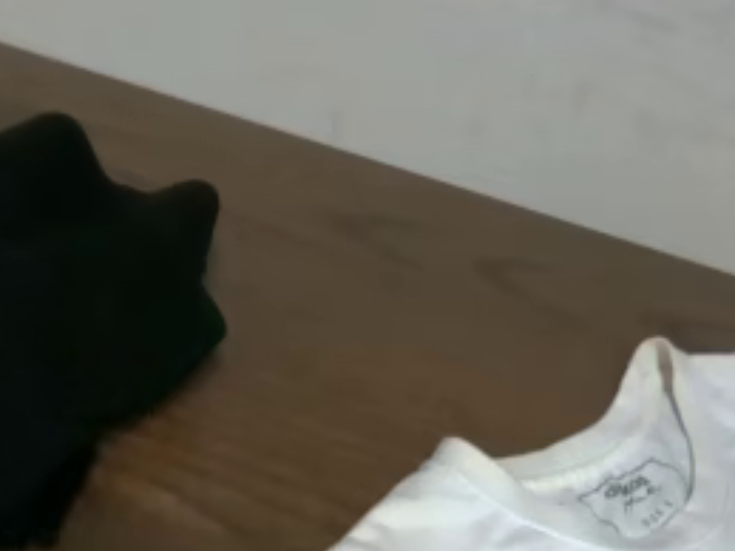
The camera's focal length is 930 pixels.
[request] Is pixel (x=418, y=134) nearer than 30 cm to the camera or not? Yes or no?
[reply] No.
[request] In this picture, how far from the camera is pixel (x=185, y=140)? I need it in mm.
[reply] Around 562 mm.
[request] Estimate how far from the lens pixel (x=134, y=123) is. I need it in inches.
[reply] Around 22.2 in.
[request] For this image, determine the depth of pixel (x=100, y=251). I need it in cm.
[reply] Around 36.3 cm.
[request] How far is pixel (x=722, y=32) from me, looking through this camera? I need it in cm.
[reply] Around 55.1 cm.
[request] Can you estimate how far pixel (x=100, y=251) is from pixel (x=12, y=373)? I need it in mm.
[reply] Around 72 mm.
